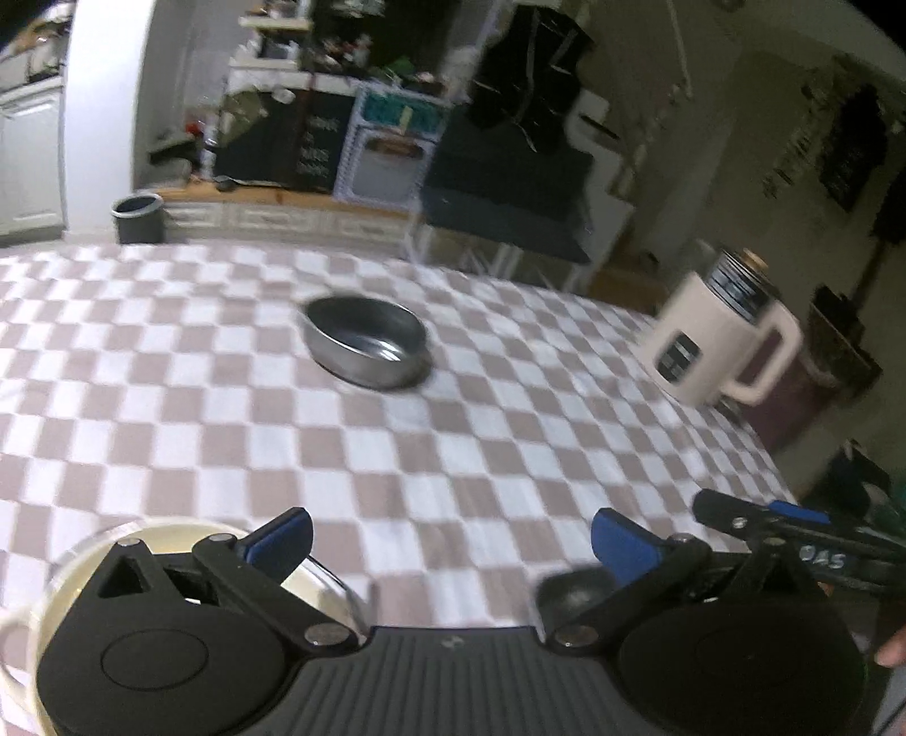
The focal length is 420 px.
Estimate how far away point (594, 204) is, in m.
2.018
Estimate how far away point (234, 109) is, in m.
1.337
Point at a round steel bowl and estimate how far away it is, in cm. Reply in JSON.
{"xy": [350, 349], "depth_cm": 33.6}
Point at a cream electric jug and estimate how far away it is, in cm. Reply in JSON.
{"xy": [715, 320], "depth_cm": 47.3}
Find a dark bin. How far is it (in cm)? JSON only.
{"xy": [136, 213], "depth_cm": 128.2}
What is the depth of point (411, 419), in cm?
36.6
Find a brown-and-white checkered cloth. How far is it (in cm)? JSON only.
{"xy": [162, 384], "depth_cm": 29.8}
